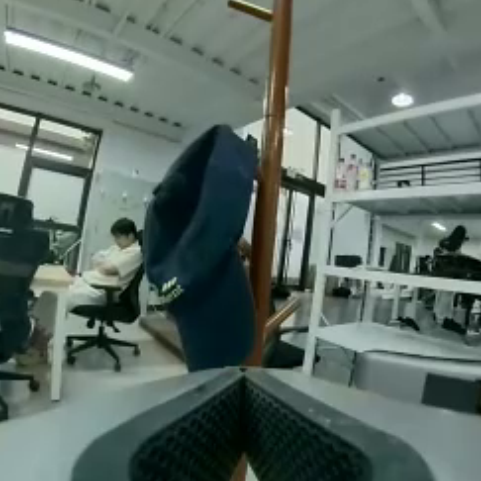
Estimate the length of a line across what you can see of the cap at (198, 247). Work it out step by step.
True span ≈ 10.3 cm
Edge pixels: (143, 246), (238, 249)
Span in the image = √((238 - 143)² + (249 - 246)²) = 95 px
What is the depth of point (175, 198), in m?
0.32
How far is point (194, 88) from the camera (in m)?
3.34
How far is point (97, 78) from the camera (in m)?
3.25
